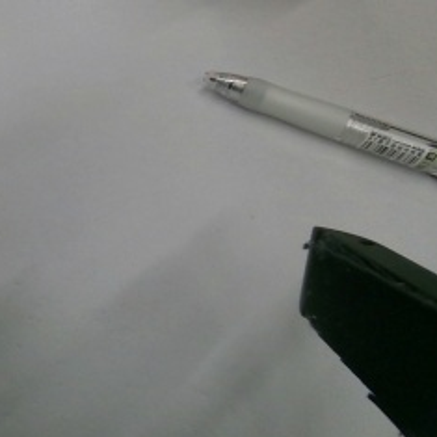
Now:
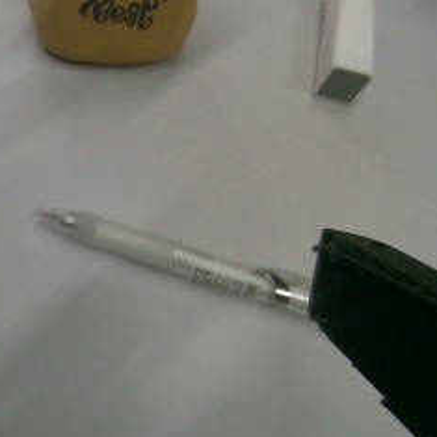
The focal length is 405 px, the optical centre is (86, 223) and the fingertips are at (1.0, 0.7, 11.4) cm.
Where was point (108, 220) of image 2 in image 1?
[280, 87]
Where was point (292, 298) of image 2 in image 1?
out of view
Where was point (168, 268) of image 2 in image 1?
[338, 137]
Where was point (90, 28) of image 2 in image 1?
out of view
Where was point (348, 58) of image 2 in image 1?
out of view
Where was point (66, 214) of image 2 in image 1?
[235, 79]
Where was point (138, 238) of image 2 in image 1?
[310, 106]
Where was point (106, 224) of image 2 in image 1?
[277, 90]
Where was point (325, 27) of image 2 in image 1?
out of view
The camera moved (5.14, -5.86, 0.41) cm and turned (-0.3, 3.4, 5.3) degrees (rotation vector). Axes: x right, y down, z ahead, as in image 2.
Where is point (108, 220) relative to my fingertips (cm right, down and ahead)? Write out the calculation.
Same point in image 1: (280, 87)
Lens distortion: small
With the camera's turn undone = (280, 87) rotated by (0.3, -3.4, -5.3) degrees = (239, 72)
Shift in y = 72 - 220 = -148 px
Pixels from centre = 72 - 223 = -151 px
Depth = (focal length × move down - pixels from centre × move ahead) / shift = (405 × (-5.86) - (-151) × 0.41) / (-148) = (-2373.3 - (-61.91)) / (-148) = -2311.39 / (-148) = 15.6 cm
Right of the camera = (x - centre x) × depth / focal length = (108 - 86) × 15.6 / 405 = 0.8 cm
Down from the camera = (y - centre y) × depth / focal length = (220 - 223) × 15.6 / 405 = -0.1 cm
From the fingertips = (right, down, depth) - fingertips = (0.8, -0.1, 15.6) - (1.0, 0.7, 11.4) = (-0.2, -0.8, 4.2) cm
Between the fingers? no
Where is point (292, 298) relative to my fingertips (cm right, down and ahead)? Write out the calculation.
Same point in image 1: out of view, so can't triangulate
Depth ≈ 14.4 cm
Right of the camera = (x - centre x) × depth / focal length = (292 - 86) × 14.4 / 405 = 7.3 cm
Down from the camera = (y - centre y) × depth / focal length = (298 - 223) × 14.4 / 405 = 2.7 cm
From the fingertips = (right, down, depth) - fingertips = (7.3, 2.7, 14.4) - (1.0, 0.7, 11.4) = (6.3, 2.0, 3.0) cm
Between the fingers? no
